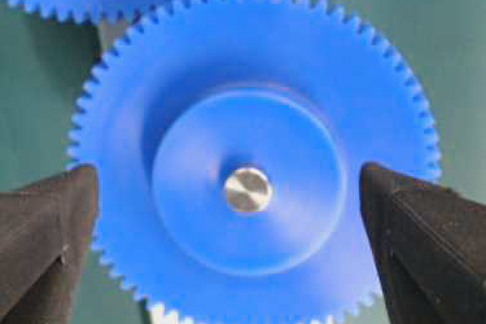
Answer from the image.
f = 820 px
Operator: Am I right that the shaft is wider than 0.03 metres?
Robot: nope
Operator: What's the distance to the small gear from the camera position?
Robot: 0.22 metres
